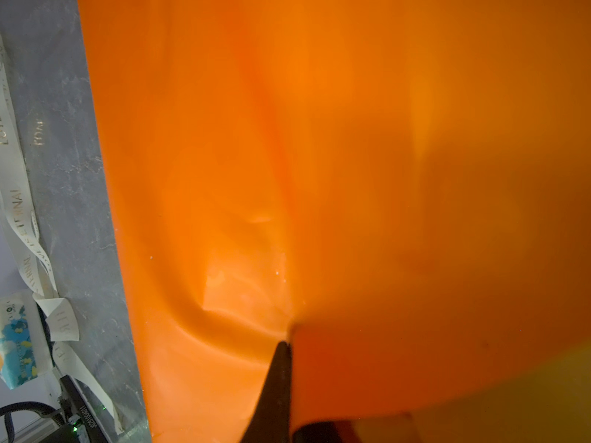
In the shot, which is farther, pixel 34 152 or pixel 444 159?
pixel 34 152

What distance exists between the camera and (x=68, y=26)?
163mm

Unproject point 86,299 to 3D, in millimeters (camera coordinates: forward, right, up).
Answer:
(260, -221, -77)

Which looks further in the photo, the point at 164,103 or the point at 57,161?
the point at 57,161

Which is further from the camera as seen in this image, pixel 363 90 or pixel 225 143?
pixel 225 143

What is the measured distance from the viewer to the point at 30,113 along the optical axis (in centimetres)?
25.5

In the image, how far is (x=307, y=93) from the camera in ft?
0.23

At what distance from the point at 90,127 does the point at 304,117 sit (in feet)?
0.61

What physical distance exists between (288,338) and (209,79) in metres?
0.10

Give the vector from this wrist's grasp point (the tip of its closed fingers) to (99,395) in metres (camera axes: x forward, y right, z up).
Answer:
(0.205, -0.234, -0.150)

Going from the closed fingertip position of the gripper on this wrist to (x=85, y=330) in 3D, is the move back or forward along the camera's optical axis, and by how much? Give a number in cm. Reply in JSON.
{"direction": "forward", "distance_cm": 19.2}

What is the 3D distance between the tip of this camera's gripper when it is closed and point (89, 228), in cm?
21.7

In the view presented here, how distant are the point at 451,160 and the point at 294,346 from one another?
0.255 feet

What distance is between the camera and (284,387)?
70 mm

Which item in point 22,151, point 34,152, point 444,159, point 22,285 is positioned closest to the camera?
point 444,159

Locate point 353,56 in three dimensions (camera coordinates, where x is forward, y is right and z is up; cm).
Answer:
(6.3, 1.5, 4.0)

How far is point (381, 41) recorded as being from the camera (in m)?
0.06

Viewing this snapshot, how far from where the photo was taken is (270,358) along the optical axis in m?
0.11

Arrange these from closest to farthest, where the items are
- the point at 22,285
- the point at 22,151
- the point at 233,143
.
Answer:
the point at 233,143 < the point at 22,151 < the point at 22,285

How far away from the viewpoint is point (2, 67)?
269 mm

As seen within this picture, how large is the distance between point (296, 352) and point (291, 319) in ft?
0.05

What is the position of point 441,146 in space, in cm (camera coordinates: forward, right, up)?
(6.2, 3.6, 1.8)

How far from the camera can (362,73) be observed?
64 mm

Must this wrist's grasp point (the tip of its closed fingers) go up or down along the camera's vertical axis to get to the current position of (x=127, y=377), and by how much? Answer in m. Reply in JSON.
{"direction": "down", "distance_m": 0.087}

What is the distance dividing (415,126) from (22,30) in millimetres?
357

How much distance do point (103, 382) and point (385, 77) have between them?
0.38 meters

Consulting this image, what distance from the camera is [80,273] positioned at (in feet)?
0.84
